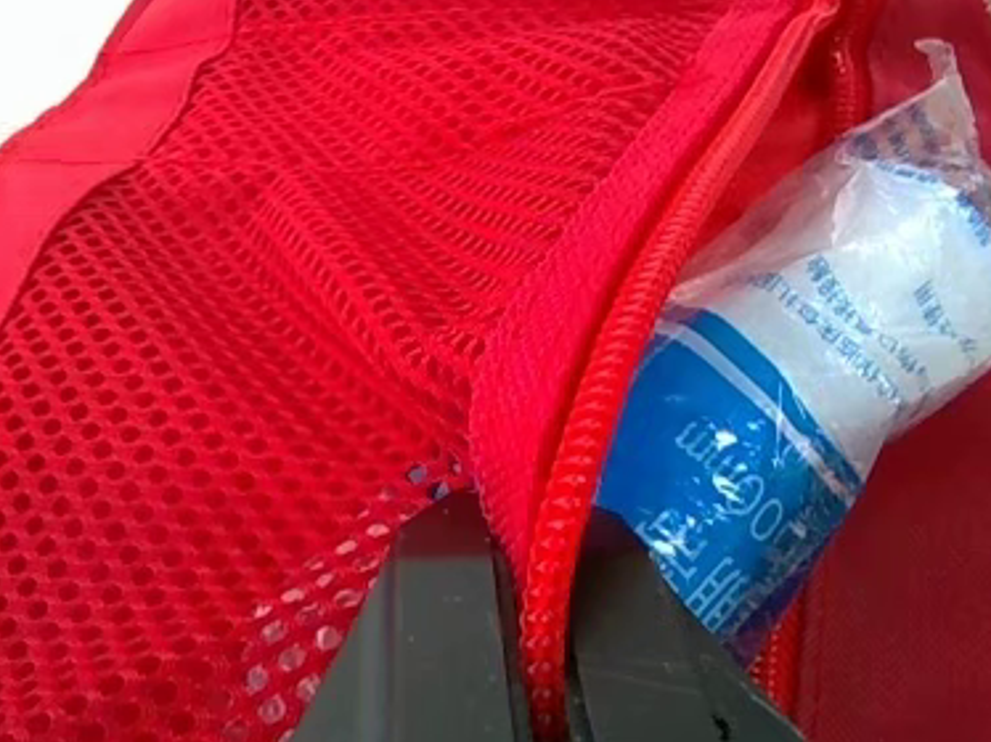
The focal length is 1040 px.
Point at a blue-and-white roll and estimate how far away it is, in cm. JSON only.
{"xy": [801, 406], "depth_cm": 11.3}
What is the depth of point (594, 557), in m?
0.075
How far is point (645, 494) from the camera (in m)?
0.106
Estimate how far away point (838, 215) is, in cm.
12.6
